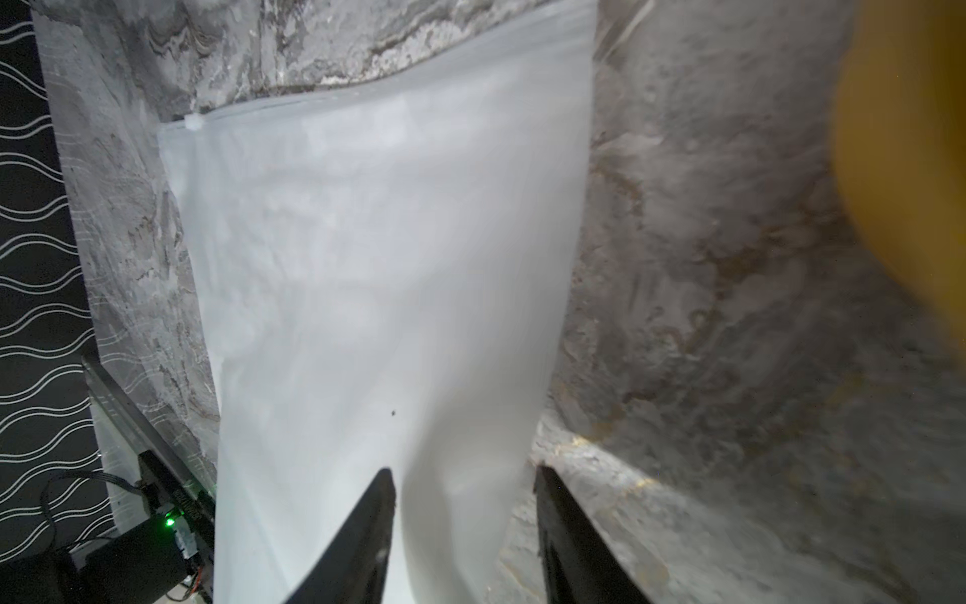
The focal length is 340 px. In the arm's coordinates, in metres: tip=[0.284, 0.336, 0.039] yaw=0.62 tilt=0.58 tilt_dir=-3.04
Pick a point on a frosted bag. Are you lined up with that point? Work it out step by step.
Frosted bag: pixel (380, 206)
Spot straight below the gripper: (510, 436)
Error right in the picture ≈ -0.050 m
Error up in the picture ≈ 0.075 m
Picture right, in the arm's axes = (cos(yaw), sin(yaw)) = (cos(0.62), sin(0.62)) = (0.814, 0.581)
Picture up, in the arm's axes = (-sin(yaw), cos(yaw)) = (-0.581, 0.814)
Move = error right × picture right + error up × picture up = -0.050 × (0.814, 0.581) + 0.075 × (-0.581, 0.814) = (-0.084, 0.032) m
Goal = tip + move = (0.284, 0.336) + (-0.084, 0.032) = (0.200, 0.368) m
Distance to move = √((-0.084)² + 0.032²) = 0.090 m
Lined up (within 0.02 m)? 0.090 ≥ 0.02, so no
